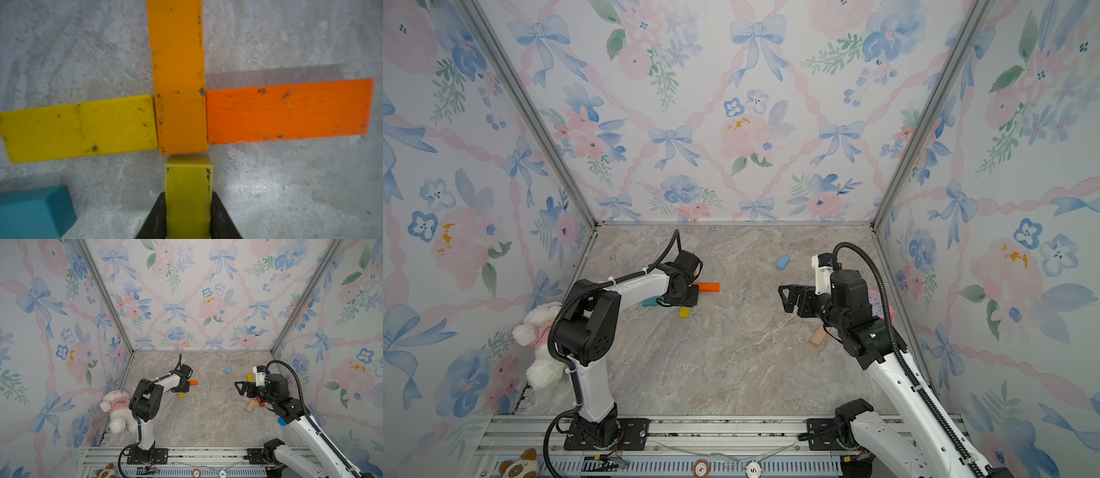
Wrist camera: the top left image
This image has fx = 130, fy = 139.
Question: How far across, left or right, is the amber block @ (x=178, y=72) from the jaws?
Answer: Left 0.2 inches.

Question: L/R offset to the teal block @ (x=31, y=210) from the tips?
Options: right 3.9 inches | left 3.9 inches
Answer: left 3.9 inches

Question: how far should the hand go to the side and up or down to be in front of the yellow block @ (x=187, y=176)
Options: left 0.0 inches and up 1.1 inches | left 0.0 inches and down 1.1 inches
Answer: left 0.0 inches and up 1.1 inches

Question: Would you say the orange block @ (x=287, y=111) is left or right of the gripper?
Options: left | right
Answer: right

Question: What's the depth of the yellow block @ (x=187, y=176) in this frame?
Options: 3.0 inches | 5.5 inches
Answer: 3.0 inches

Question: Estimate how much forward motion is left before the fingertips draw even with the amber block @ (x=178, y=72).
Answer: 0.4 inches.

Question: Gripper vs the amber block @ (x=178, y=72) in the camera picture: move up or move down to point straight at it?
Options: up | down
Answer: up

